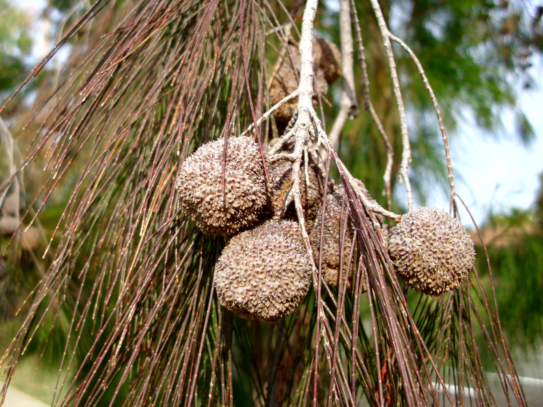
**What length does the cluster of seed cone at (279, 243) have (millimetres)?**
79 mm.

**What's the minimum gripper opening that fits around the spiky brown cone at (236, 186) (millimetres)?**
24 mm.

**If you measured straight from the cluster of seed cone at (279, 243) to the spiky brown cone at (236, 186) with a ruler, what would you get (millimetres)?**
18 mm.

